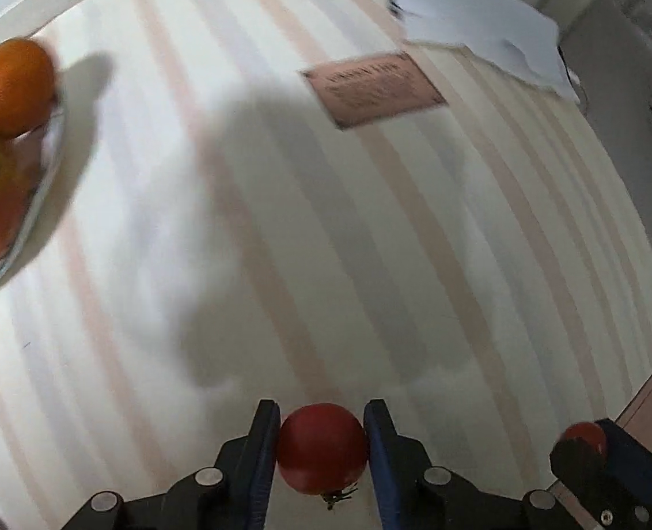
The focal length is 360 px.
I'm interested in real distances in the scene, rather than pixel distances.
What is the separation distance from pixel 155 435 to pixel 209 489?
3.32 inches

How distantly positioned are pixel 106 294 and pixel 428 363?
0.155 metres

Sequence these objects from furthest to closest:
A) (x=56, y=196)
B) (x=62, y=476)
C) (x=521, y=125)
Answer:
(x=521, y=125)
(x=56, y=196)
(x=62, y=476)

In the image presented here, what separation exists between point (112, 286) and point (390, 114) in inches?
6.73

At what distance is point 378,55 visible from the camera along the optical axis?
20.1 centimetres

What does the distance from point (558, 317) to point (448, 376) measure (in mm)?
89

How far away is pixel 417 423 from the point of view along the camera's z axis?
150 mm

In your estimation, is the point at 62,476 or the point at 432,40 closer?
the point at 62,476

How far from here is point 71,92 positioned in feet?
0.530

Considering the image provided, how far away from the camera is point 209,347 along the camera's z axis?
0.470ft

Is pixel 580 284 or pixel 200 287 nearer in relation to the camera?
pixel 200 287

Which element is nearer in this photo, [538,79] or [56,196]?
[56,196]

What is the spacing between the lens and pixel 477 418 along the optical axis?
0.156 meters

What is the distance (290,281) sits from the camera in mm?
156

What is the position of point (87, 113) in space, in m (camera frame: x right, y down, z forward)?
(-0.137, -0.095, 0.160)

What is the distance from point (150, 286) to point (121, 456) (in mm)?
80

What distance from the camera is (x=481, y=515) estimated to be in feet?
0.180

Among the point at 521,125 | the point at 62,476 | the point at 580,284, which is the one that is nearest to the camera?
the point at 62,476

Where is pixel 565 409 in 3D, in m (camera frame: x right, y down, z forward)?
(0.149, 0.082, 0.167)

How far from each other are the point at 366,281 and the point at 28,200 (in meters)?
0.186

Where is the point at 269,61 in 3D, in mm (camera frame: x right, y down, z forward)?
(-32, -123, 185)

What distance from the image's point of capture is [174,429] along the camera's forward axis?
132 mm

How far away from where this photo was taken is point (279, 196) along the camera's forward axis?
16.5 centimetres
